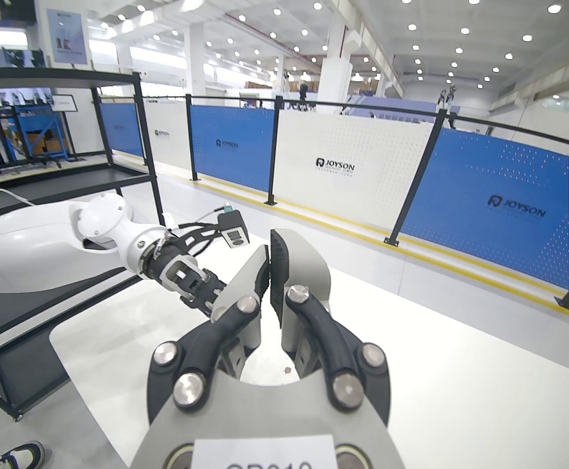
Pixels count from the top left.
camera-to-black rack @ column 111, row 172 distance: 2.4 feet
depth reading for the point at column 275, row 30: 12.0 feet
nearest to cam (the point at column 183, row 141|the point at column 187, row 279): The point at column 187, row 279
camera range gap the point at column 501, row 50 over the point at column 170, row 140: 3.4 feet
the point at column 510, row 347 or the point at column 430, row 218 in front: The point at column 510, row 347
